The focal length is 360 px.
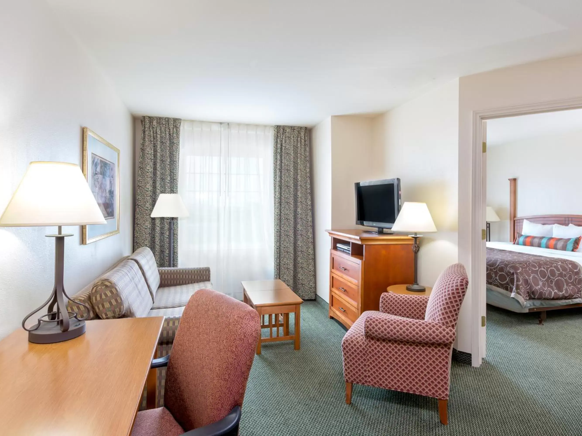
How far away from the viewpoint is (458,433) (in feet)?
6.53

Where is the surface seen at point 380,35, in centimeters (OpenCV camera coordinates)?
(57, -117, 226)

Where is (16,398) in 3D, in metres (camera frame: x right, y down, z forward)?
(-0.77, 0.51, 1.03)

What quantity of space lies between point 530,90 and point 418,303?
1.81 meters

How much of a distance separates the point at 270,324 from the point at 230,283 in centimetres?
164

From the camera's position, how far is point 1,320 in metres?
1.51

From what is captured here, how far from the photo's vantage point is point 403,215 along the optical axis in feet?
10.1

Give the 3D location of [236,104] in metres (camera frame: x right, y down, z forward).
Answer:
(-0.58, -1.23, 3.86)

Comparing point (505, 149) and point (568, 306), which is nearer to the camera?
point (568, 306)

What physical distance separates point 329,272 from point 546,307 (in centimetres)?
244

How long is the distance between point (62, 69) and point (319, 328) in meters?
3.10

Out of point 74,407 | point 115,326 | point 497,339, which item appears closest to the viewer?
point 74,407

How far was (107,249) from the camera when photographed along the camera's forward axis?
317 cm

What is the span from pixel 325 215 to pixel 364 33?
2.59m

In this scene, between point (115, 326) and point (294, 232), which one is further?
point (294, 232)

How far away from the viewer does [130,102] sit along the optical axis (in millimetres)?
3863

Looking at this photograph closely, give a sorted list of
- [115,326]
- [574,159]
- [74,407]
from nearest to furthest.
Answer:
[74,407] → [115,326] → [574,159]

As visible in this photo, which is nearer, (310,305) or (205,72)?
(205,72)

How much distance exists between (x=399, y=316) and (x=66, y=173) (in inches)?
88.8

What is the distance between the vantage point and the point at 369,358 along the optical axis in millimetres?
2217

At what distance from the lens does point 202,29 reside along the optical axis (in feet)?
7.33

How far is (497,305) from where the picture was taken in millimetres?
4169

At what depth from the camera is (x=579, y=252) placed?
487cm
